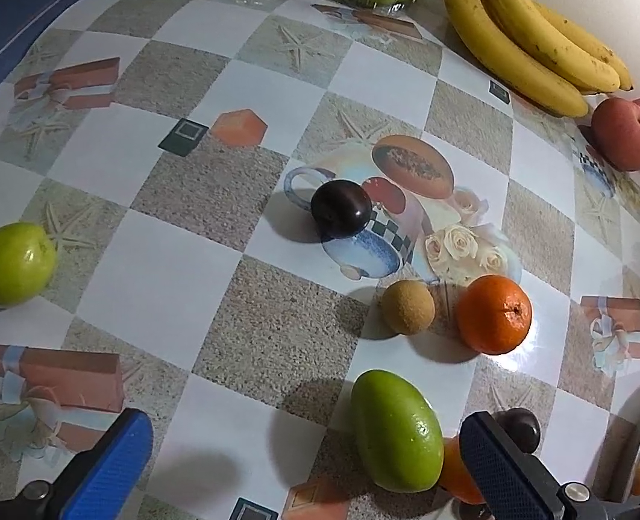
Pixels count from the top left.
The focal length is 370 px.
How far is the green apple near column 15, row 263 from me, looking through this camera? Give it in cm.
12.3 cm.
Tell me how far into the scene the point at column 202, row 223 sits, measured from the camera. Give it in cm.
Roughly 17.8 cm from the viewpoint.
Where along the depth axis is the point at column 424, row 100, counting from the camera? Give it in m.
Estimated at 0.235 m.
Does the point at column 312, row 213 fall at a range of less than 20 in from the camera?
Yep
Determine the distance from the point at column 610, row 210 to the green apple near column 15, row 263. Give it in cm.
Estimated: 40.8 cm.
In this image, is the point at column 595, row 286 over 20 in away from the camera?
Nope
